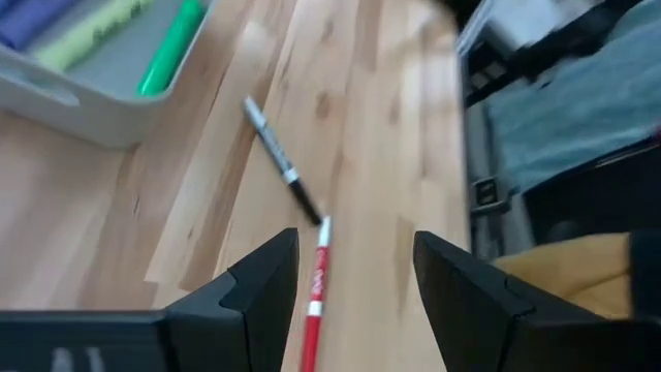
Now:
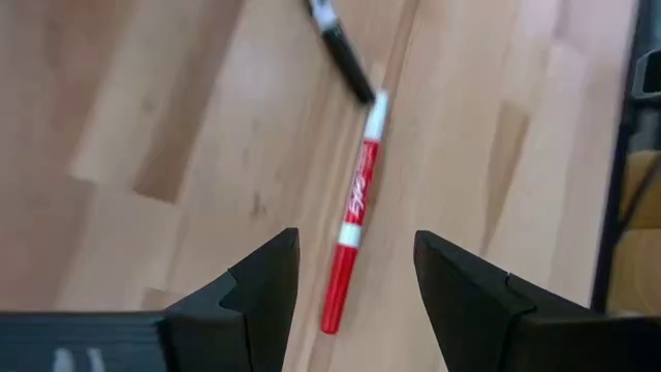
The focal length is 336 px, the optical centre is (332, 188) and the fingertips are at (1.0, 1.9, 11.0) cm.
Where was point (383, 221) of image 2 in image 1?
[334, 299]
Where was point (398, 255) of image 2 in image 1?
[345, 323]
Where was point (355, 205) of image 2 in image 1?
[317, 288]
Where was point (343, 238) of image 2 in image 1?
[310, 311]
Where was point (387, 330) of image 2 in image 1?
out of view
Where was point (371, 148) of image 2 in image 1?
[323, 251]
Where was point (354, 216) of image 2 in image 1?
[317, 296]
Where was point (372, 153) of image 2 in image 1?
[324, 254]
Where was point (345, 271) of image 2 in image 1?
[315, 333]
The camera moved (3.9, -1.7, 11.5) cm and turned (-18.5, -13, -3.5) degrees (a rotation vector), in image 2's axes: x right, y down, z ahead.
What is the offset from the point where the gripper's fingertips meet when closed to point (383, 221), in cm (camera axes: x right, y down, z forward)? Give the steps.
Same point in image 1: (334, 299)
Lens distortion: small
Corrected for the turn = (334, 299) rotated by (18.5, 13, 3.5) degrees = (407, 190)
Shift in y = 190 - 221 = -31 px
Pixels from centre = 190 - 188 = 2 px
Depth = (focal length * move down - pixels from centre * move ahead) / shift = (336 * (-1.7) - 2 * 11.5) / (-31) = (-571.2 - 23) / (-31) = -594.2 / (-31) = 19.2 cm
Right of the camera = (x - centre x) * depth / focal length = (383 - 332) * 19.2 / 336 = 2.9 cm
Down from the camera = (y - centre y) * depth / focal length = (221 - 188) * 19.2 / 336 = 1.9 cm
From the fingertips = (right, down, depth) - fingertips = (2.9, 1.9, 19.2) - (1.0, 1.9, 11.0) = (1.9, 0.0, 8.2) cm
Between the fingers? no
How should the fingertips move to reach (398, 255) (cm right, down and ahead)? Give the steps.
Same point in image 1: (345, 323)
Lens distortion: small
Corrected for the turn = (345, 323) rotated by (18.5, 13, 3.5) degrees = (415, 213)
Shift in y = 213 - 255 = -42 px
Pixels from centre = 213 - 188 = 25 px
Depth = (focal length * move down - pixels from centre * move ahead) / shift = (336 * (-1.7) - 25 * 11.5) / (-42) = (-571.2 - 287.5) / (-42) = -858.7 / (-42) = 20.4 cm
Right of the camera = (x - centre x) * depth / focal length = (398 - 332) * 20.4 / 336 = 4.0 cm
Down from the camera = (y - centre y) * depth / focal length = (255 - 188) * 20.4 / 336 = 4.1 cm
From the fingertips = (right, down, depth) - fingertips = (4.0, 4.1, 20.4) - (1.0, 1.9, 11.0) = (3.0, 2.2, 9.4) cm
Between the fingers? no
